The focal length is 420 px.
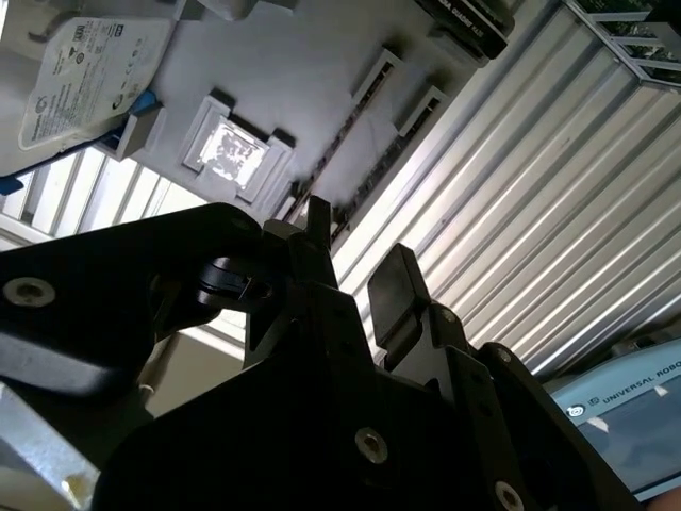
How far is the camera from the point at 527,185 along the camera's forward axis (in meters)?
0.316

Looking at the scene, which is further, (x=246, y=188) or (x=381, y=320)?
(x=246, y=188)

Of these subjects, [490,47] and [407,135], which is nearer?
[490,47]

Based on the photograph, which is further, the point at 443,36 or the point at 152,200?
the point at 152,200

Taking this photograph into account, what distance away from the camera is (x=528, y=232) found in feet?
1.100

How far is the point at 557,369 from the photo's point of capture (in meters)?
0.411

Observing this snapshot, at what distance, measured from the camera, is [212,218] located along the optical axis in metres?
0.103

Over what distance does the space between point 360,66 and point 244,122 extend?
0.280 ft

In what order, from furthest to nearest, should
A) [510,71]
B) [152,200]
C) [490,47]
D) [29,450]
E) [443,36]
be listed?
[152,200], [510,71], [443,36], [490,47], [29,450]

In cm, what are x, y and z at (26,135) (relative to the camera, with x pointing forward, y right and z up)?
(17.4, -13.1, 5.0)

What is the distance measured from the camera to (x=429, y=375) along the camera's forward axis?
0.328 ft

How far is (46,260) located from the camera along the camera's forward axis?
74 mm

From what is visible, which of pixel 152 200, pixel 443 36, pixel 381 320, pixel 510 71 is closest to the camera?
pixel 381 320

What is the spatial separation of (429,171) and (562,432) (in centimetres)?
24.3

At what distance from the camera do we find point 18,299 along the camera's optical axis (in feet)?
0.213

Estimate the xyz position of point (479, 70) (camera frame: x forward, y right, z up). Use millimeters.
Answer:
(276, 92, 121)

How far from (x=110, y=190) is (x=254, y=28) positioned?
16.4cm

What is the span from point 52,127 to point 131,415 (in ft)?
0.581

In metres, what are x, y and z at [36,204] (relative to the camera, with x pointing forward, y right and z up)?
(0.324, -0.236, 0.039)

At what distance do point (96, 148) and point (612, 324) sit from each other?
0.438 m

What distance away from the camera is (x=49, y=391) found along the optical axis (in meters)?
0.064

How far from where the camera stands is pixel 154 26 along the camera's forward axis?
0.745 ft

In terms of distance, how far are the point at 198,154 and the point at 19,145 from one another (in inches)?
4.79
